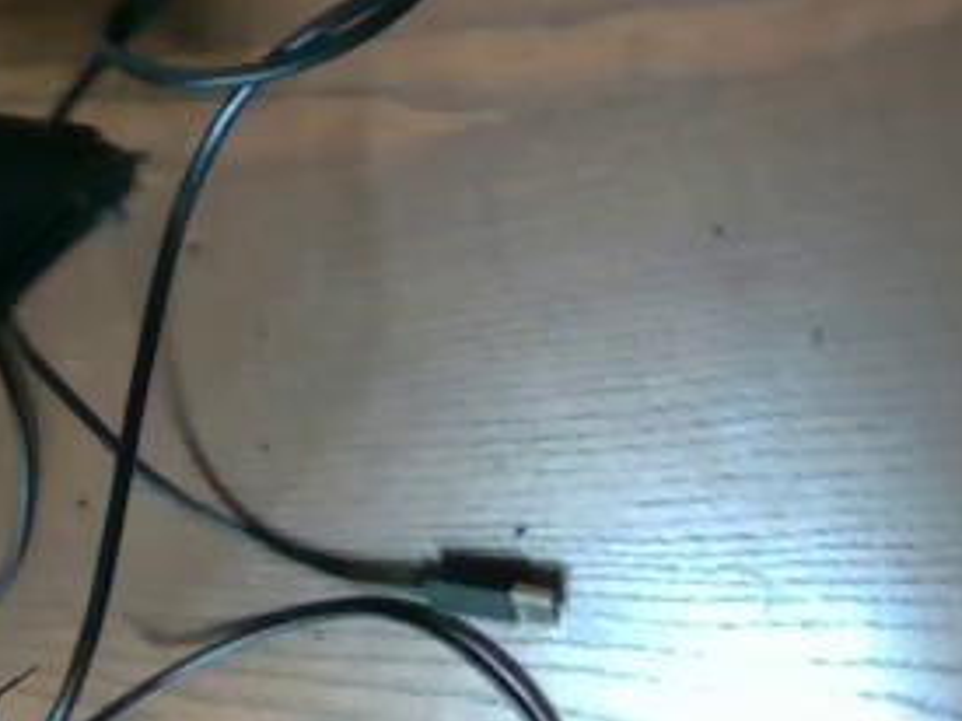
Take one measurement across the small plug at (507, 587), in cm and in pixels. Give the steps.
Actual size ~ 4.4 cm
Endpoints: (420, 579), (563, 593)
Apparent size = sqrt((563 - 420)**2 + (593 - 579)**2) = 144 px
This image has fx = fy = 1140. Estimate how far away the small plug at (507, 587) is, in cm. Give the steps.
Depth = focal length * actual size / apparent size = 1140 * 4.4 / 144 = 34.8 cm
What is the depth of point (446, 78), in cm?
30.6
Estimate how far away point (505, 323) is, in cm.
31.7
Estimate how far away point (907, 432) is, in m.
0.285
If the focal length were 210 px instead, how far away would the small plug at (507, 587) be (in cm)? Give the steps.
Depth = focal length * actual size / apparent size = 210 * 4.4 / 144 = 6.4 cm
